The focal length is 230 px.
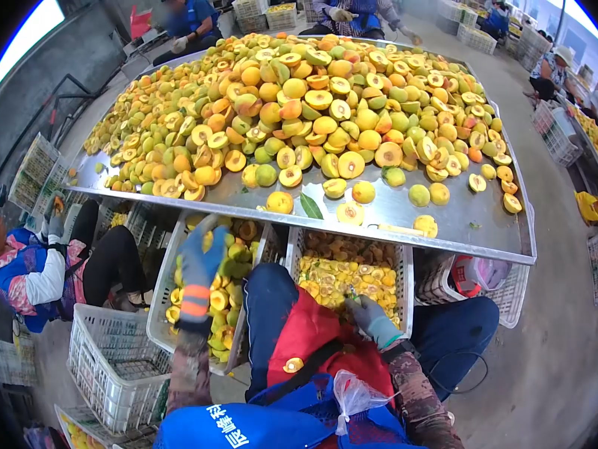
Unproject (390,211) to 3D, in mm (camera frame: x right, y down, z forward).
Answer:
(224, -33, 530)

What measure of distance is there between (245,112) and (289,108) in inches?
4.95

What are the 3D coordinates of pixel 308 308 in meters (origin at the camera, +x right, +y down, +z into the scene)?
(0.023, 0.208, 0.547)

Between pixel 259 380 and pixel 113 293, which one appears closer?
pixel 259 380

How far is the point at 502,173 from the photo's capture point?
0.492 metres

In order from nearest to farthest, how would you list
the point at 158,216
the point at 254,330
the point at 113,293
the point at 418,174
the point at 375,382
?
1. the point at 375,382
2. the point at 254,330
3. the point at 418,174
4. the point at 113,293
5. the point at 158,216

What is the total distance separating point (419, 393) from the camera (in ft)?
0.893

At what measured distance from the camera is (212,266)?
1.271ft

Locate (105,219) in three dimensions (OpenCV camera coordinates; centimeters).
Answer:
(-108.0, -3.7, 94.0)

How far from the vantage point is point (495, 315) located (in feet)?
1.046

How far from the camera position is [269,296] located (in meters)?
0.514

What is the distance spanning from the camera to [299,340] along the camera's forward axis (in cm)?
45.8

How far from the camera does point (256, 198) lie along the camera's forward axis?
594 millimetres

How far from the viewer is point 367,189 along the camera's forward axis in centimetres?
53.1

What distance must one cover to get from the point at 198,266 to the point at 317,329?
1.007 ft

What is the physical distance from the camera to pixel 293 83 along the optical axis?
0.510m

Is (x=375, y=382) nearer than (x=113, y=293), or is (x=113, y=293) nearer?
(x=375, y=382)

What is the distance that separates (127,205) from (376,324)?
124.8cm

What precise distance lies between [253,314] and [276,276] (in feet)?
0.360

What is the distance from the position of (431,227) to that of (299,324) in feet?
1.235

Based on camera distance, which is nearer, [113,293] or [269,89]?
[269,89]

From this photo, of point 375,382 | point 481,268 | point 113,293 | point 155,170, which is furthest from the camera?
point 113,293

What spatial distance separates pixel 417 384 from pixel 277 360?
0.289 m
